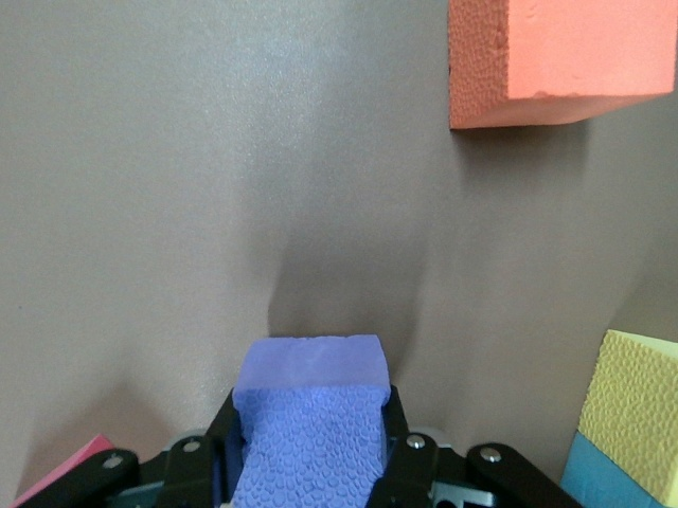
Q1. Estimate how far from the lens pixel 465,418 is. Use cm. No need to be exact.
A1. approximately 22 cm

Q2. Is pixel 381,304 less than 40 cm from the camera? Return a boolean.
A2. true

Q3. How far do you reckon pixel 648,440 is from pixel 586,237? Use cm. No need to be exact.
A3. approximately 10 cm

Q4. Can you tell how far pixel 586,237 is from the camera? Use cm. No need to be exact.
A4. approximately 21 cm

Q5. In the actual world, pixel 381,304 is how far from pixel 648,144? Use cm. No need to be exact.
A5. approximately 16 cm

